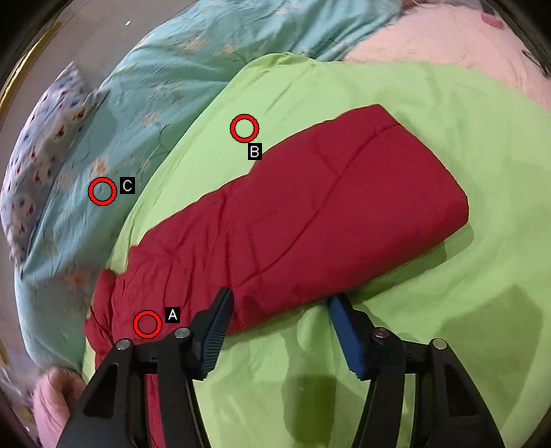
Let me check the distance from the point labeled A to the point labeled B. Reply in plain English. Close to 0.274 metres.
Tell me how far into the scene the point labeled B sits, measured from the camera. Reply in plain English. It's roughly 0.273 metres from the lens.
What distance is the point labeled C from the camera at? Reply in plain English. Looks like 0.368 metres.
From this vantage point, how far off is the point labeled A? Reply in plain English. Looks like 0.162 metres.
